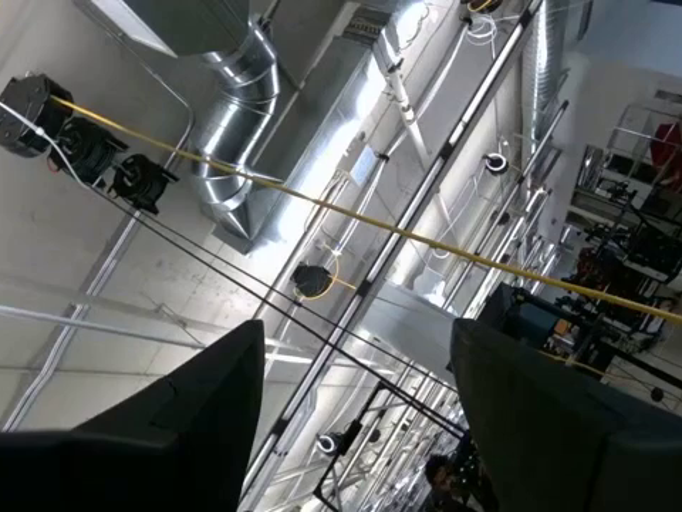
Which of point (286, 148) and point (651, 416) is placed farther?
point (286, 148)

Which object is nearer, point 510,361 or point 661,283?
point 510,361

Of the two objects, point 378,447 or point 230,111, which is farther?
point 378,447

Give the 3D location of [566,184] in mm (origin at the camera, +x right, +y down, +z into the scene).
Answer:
(2553, -817, 5449)

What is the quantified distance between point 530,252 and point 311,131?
142.44 inches

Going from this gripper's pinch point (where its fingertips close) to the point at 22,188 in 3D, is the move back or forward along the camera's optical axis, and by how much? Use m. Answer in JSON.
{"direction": "forward", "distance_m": 1.774}

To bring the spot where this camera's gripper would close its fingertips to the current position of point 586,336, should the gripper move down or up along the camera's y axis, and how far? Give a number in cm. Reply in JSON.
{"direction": "down", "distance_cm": 38.9}

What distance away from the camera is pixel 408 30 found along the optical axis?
2970 millimetres

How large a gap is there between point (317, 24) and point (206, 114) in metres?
1.010

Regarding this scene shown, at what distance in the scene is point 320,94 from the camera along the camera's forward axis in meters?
2.808

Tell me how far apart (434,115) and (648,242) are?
2799mm

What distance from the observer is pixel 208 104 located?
2.474m

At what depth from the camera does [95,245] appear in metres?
2.287

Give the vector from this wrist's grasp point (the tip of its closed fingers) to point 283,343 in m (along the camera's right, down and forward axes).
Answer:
(-0.491, 0.709, 3.724)

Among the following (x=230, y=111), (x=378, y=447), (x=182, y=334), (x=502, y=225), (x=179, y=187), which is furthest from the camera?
(x=502, y=225)

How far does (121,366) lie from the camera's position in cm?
290.8

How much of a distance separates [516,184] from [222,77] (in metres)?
4.132

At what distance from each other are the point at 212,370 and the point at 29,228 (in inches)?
92.57

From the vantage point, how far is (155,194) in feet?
7.163

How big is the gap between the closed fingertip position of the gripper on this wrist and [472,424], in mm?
31

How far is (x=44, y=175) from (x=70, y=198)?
6.44 inches

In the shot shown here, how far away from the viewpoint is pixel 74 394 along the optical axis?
2.713 meters

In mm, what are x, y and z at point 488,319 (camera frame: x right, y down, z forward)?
(838, 365, 2718)

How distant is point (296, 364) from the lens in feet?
13.665

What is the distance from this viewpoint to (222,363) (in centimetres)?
7.9

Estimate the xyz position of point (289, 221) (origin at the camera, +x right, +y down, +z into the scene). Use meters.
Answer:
(-0.330, -0.216, 2.886)

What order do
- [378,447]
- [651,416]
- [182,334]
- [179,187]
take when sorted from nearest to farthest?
[651,416]
[179,187]
[182,334]
[378,447]
